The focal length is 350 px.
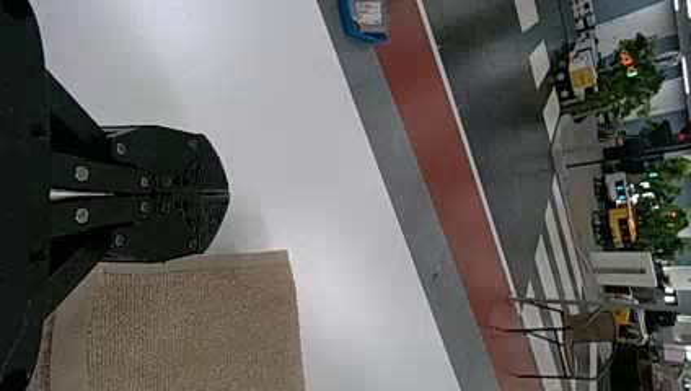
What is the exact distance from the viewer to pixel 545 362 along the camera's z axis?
3929 millimetres

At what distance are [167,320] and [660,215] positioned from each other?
458.55 inches

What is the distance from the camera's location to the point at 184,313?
9.76 inches

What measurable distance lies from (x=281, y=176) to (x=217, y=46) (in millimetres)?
130

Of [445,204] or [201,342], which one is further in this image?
[445,204]

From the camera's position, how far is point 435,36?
2867 millimetres

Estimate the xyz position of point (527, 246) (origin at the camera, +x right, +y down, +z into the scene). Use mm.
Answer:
(2092, 608, 4047)

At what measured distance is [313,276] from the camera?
0.36 meters

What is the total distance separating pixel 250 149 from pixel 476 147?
318.1cm

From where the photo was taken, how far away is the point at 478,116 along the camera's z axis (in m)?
3.39

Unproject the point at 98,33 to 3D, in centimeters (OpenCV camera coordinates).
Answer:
(-17.1, -11.1, 24.2)

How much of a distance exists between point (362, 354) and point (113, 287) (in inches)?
10.92

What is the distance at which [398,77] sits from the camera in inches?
89.13

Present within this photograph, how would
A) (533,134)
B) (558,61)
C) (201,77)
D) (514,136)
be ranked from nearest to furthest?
1. (201,77)
2. (514,136)
3. (533,134)
4. (558,61)

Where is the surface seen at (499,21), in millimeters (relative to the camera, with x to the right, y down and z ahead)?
(2022, -2265, 4602)

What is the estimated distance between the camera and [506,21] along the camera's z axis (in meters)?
4.94

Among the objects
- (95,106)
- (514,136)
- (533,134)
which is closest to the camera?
(95,106)

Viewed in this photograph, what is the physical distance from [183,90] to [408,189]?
1938mm

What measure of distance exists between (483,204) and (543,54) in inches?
221.20

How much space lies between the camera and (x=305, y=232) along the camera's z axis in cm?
36.4

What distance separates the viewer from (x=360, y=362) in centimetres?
40.0

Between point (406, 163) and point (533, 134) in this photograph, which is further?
point (533, 134)

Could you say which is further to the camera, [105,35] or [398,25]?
[398,25]
